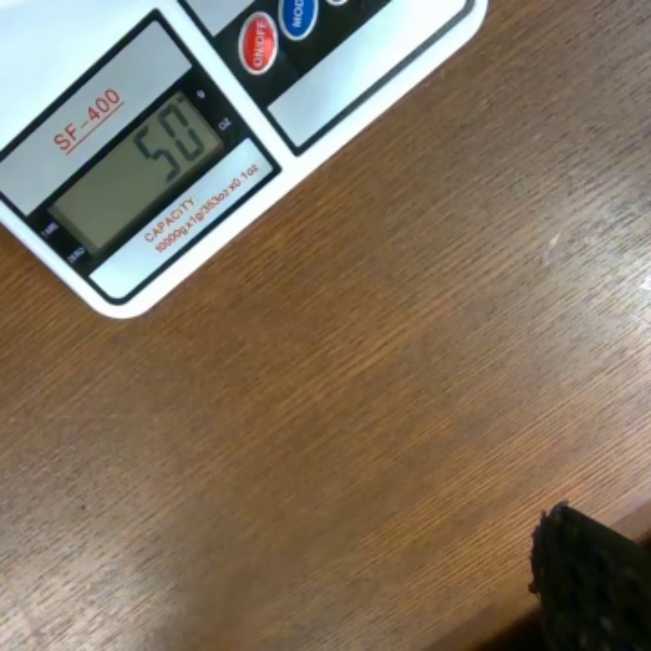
fingertips to the scale at pixel (127, 118) along approach axis (centimeters) = 10.5
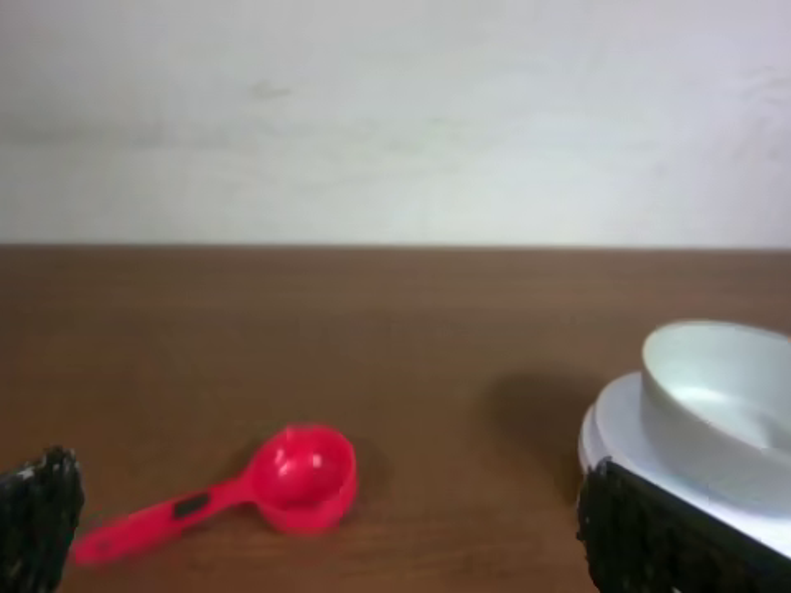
fingertips to the red scoop at pixel (297, 480) along approach axis (centimeters) = 16.7
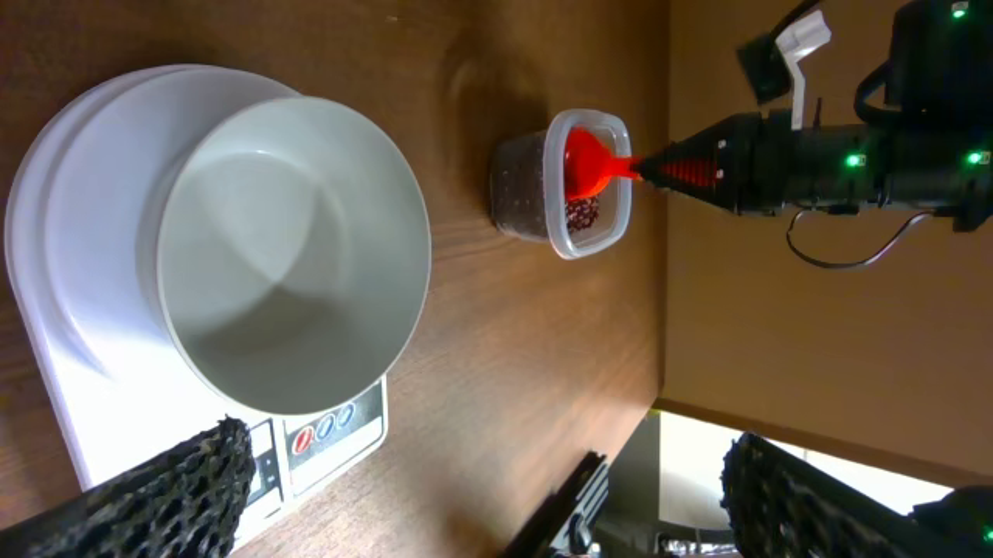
fingertips to the orange-red scoop at pixel (595, 165) along approach axis (centimeters) = 36.2
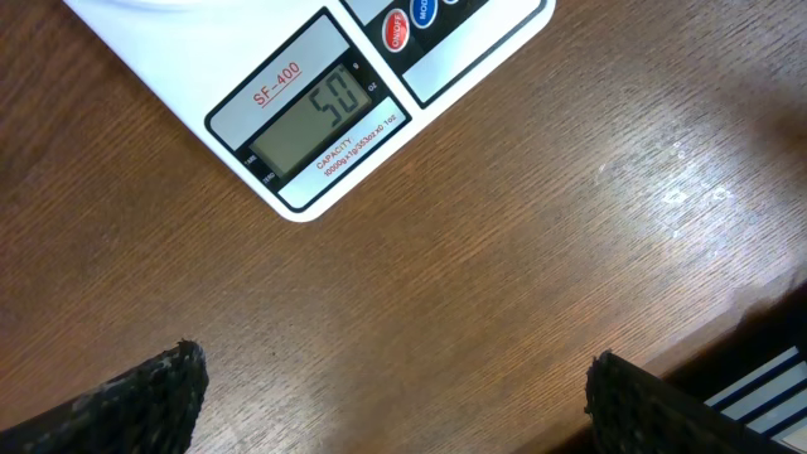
fingertips to the scale at pixel (304, 82) along approach axis (centimeters) = 10.5
